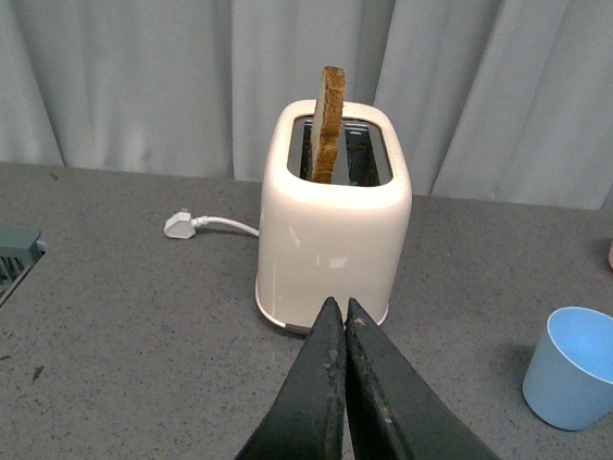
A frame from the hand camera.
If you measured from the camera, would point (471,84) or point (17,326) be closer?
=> point (17,326)
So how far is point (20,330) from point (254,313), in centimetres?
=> 23
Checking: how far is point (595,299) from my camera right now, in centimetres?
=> 51
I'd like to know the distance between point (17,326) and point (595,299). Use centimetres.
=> 63
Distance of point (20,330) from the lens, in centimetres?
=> 41
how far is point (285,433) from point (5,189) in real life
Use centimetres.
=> 71
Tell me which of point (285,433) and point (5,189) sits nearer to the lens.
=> point (285,433)
